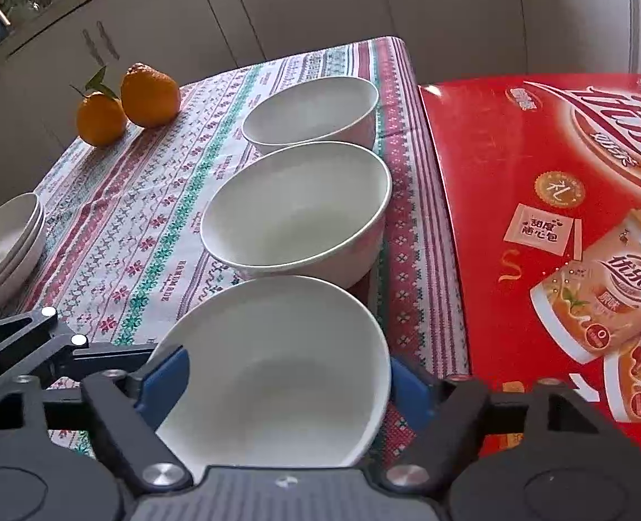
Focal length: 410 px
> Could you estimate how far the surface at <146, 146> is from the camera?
49 centimeters.
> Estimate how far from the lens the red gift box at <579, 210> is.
25 centimeters.
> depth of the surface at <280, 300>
16 centimeters.
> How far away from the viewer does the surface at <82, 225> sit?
40 centimeters.
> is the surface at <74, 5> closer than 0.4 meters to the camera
No.
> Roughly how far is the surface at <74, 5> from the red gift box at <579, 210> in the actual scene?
131 centimeters.
